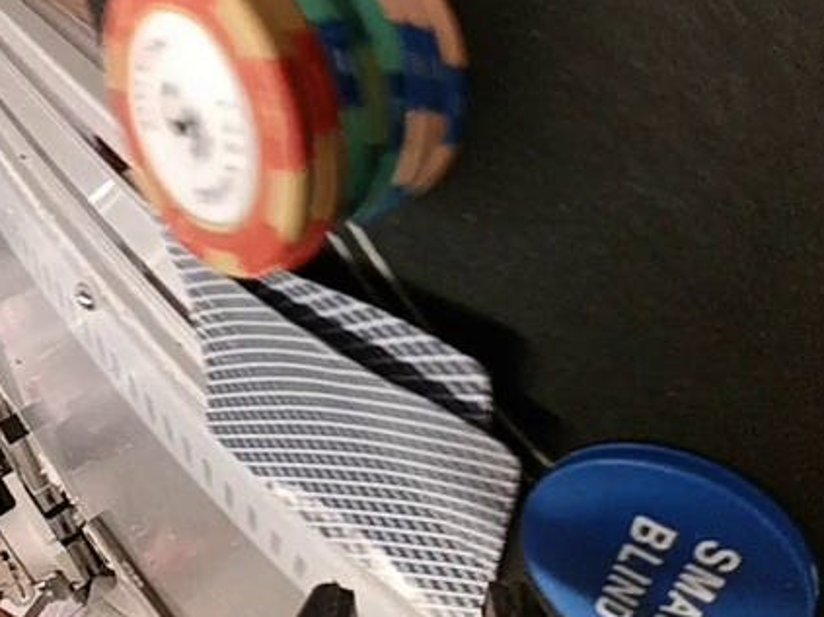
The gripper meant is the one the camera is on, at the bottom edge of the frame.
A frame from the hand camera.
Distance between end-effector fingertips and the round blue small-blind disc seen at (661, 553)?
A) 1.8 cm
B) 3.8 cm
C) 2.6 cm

B

